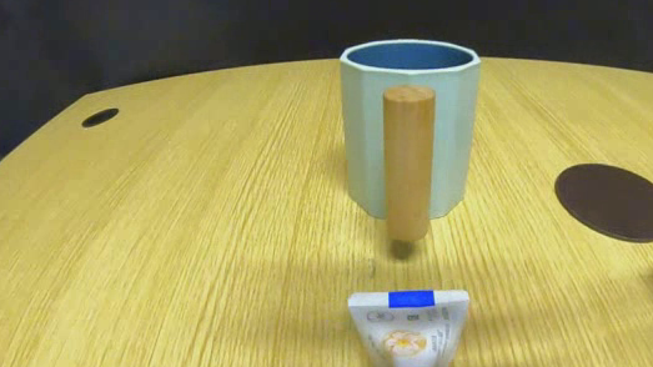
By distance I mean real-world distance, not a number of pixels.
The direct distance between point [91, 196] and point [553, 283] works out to 40.2 cm.
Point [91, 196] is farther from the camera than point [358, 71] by 14.3 cm.
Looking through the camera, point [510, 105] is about 39.7 cm away.
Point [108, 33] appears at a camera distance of 56.6 cm.
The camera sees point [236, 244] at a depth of 27.2 cm.
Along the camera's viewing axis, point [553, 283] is 19.7 cm out.
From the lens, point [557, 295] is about 19.0 cm away.
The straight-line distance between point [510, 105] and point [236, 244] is 32.5 cm.
